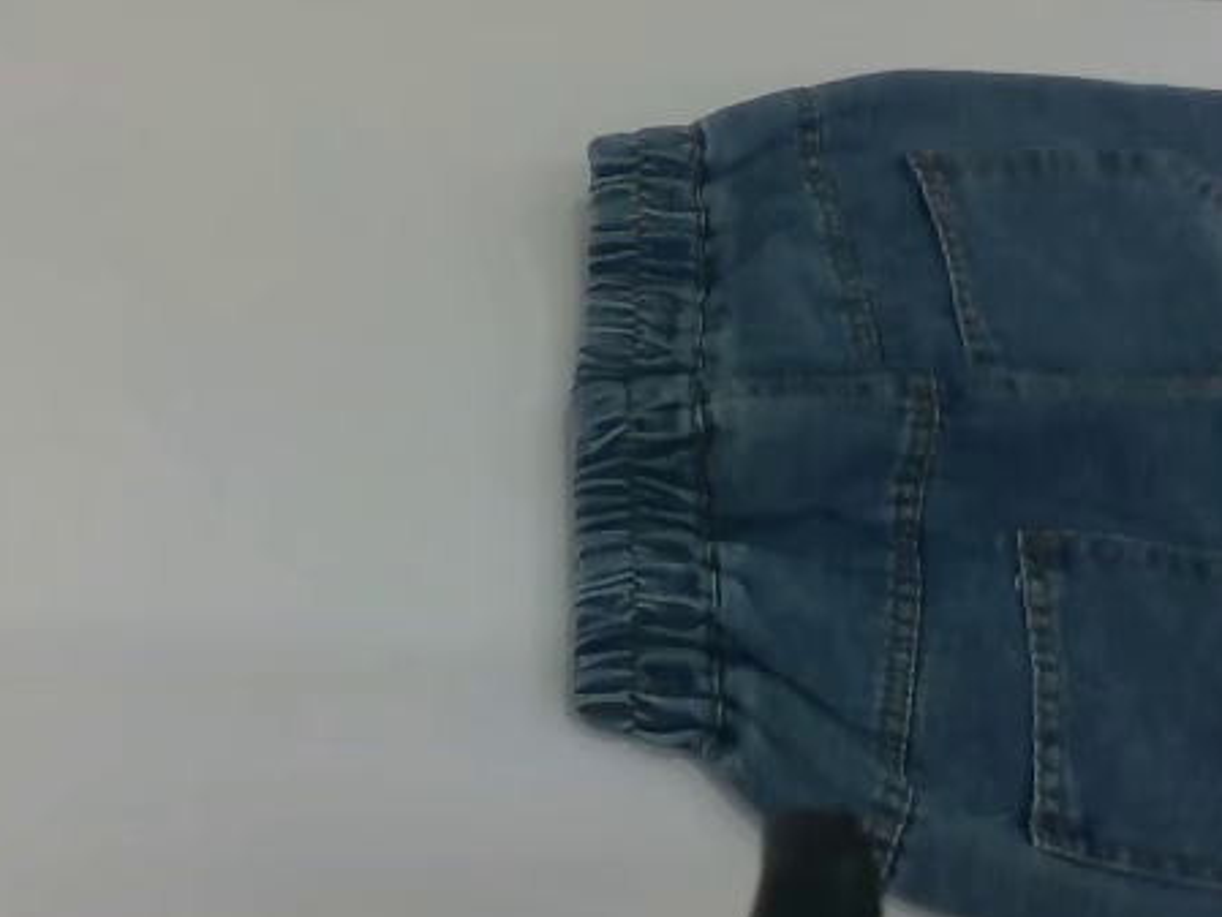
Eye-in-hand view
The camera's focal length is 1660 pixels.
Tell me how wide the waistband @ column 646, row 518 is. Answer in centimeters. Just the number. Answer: 4.0
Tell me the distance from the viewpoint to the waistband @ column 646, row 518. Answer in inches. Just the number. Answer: 20.5
